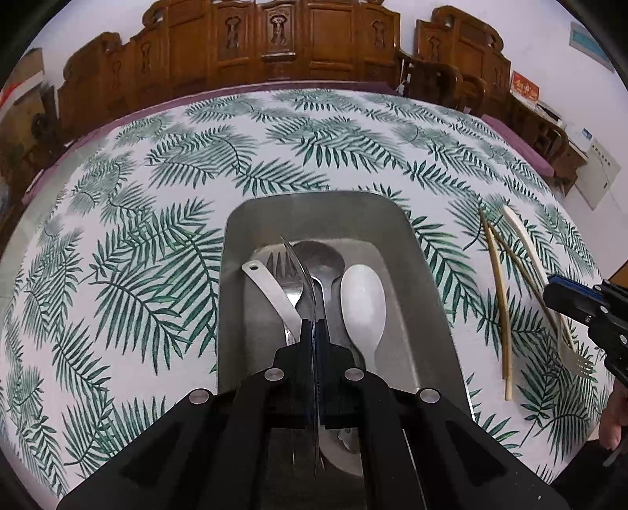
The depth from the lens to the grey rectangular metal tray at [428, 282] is 5 inches.
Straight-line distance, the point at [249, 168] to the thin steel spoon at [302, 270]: 7 inches.
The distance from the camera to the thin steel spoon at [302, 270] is 7 inches.
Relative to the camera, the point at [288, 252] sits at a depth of 8 inches.
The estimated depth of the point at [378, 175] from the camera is 11 inches.
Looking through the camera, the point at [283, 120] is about 14 inches away.
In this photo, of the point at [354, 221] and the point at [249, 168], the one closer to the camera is the point at [354, 221].
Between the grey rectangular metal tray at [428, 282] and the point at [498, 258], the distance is 6 inches.
